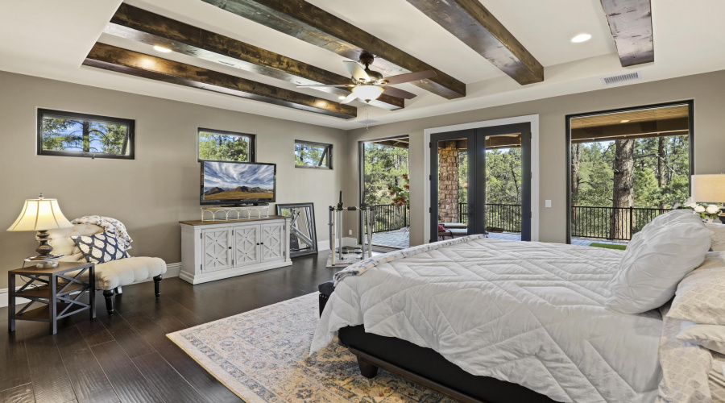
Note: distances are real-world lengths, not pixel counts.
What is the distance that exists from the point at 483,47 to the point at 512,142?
2472 millimetres

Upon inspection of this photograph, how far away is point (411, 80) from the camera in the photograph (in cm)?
338

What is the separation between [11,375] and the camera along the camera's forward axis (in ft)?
7.72

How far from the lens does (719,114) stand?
3.81 m

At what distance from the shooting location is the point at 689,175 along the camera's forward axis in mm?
4094

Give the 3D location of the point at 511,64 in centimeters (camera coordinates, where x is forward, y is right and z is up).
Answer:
(372, 159, 145)

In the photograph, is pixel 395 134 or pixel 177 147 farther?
pixel 395 134

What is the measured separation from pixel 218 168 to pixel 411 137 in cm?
335

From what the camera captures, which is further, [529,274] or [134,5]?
[134,5]

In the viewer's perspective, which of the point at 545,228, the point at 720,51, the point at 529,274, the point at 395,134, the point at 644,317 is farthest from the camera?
the point at 395,134

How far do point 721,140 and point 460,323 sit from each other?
13.7ft

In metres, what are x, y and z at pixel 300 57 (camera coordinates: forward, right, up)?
(3.96, -0.70, 1.63)

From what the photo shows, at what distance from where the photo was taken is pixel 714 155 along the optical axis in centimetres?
384

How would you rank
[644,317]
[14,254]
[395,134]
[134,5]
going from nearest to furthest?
[644,317] < [134,5] < [14,254] < [395,134]

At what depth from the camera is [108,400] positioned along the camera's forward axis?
6.89 feet

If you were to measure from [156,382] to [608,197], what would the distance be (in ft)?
25.8

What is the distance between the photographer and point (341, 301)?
2.33m

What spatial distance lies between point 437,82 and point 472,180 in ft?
6.26

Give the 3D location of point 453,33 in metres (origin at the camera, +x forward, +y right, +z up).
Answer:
(2.89, 0.75, 1.39)

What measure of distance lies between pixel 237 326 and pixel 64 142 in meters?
3.29

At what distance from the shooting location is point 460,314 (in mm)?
1786

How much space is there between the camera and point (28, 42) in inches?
119

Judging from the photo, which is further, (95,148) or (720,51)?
(95,148)
